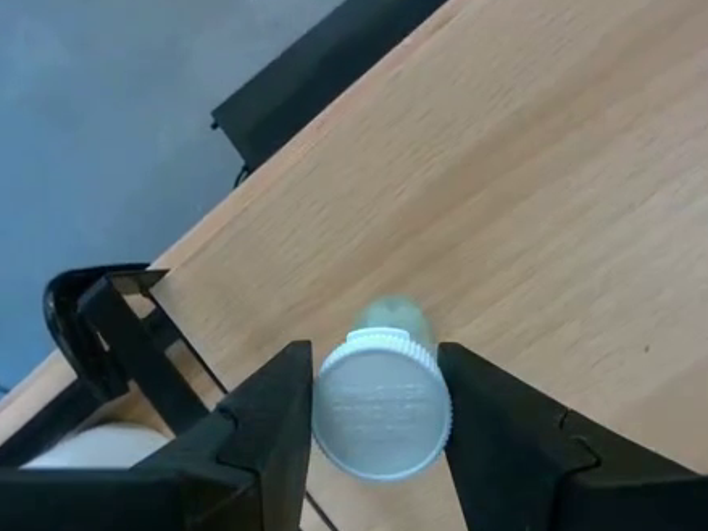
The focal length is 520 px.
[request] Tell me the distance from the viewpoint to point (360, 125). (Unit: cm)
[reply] It's 15cm away.
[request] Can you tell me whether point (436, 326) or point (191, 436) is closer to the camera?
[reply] Point (191, 436) is closer to the camera.
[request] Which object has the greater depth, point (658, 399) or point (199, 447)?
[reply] Point (658, 399) is more distant.
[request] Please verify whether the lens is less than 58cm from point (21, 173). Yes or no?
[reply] no
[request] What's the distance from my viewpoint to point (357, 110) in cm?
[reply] I'd say 15cm.
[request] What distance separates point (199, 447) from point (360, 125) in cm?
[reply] I'd say 11cm.
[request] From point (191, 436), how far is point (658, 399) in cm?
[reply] Estimated: 13cm.
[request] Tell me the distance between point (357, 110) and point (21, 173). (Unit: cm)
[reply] It comes to 141cm.
